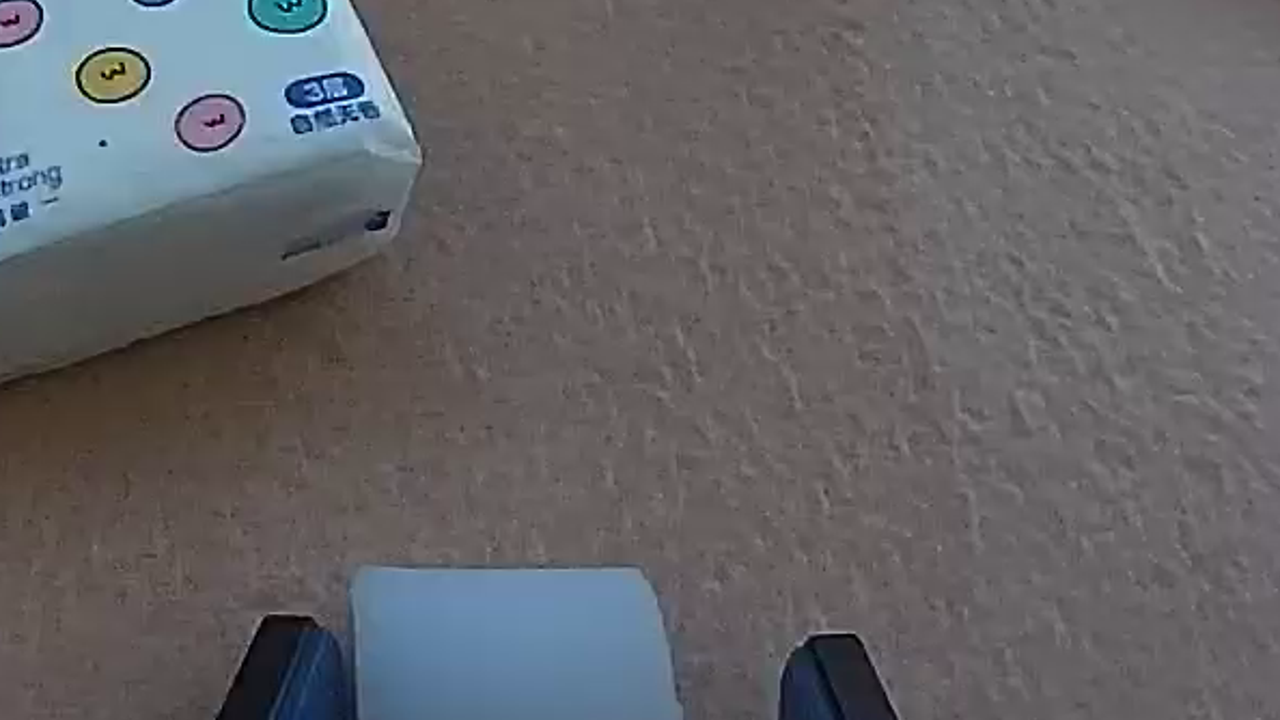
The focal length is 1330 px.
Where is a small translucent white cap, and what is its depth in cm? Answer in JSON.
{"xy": [488, 671], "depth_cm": 12.1}
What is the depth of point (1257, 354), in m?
0.174
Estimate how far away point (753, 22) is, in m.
0.178
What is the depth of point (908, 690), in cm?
14.1
